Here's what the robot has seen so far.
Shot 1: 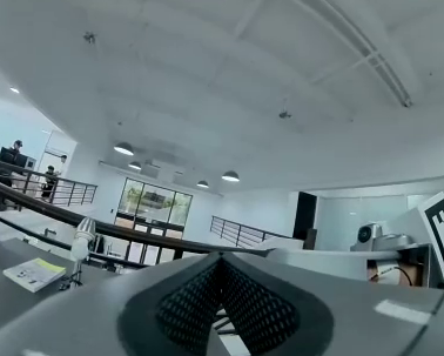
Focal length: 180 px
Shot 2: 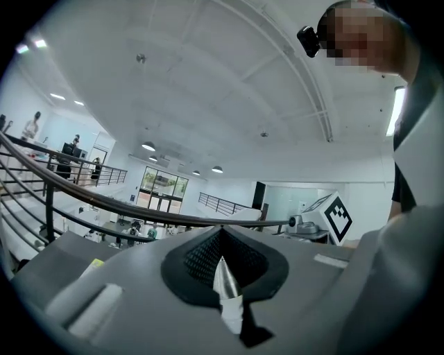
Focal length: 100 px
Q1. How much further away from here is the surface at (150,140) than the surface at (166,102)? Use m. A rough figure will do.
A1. 2.6 meters.

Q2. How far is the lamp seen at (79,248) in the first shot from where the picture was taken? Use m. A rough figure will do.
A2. 0.4 meters.

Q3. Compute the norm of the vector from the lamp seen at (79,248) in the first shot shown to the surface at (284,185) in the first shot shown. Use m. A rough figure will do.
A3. 4.8 meters.

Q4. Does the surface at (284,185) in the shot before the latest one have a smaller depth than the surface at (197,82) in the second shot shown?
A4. No.

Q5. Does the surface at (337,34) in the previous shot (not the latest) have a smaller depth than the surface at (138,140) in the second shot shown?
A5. Yes.

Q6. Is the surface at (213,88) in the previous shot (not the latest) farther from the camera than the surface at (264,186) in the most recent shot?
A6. No.

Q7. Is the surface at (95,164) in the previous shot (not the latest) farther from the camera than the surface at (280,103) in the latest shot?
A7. Yes.

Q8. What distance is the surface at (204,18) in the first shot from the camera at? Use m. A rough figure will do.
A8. 1.9 meters.

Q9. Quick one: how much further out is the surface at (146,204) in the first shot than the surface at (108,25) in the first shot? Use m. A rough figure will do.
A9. 5.5 meters.

